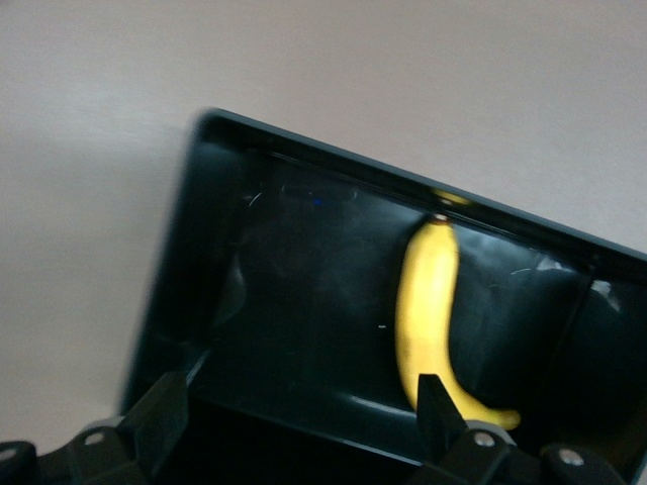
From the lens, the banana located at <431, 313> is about 29 centimeters away.
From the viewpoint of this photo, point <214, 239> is 30 centimeters away.
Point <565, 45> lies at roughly 30 centimeters from the camera.
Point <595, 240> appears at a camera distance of 22 centimeters.
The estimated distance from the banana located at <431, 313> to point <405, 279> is 3 centimeters.
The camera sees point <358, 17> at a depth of 30 centimeters.
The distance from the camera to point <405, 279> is 30 centimeters.
